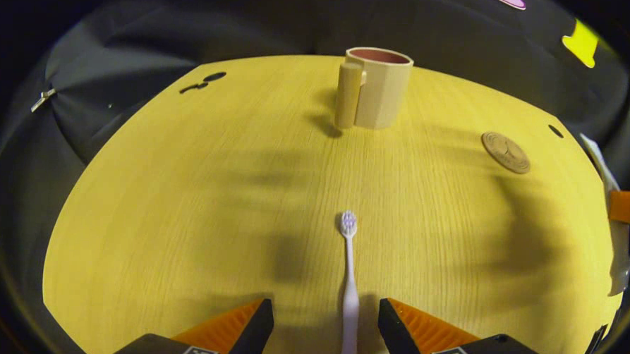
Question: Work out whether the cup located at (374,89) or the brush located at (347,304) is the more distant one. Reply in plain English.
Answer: The cup is more distant.

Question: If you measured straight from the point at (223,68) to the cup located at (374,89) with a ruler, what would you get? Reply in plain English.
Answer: About 39.7 cm, straight-line.

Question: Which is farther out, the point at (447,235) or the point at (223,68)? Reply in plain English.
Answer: The point at (223,68) is the farther one.

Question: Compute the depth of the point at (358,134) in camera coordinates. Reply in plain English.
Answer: Around 24.9 cm.

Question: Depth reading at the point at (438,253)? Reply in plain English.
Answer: Roughly 15.2 cm from the viewpoint.

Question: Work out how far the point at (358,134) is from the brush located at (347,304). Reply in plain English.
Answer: Estimated: 19.7 cm.

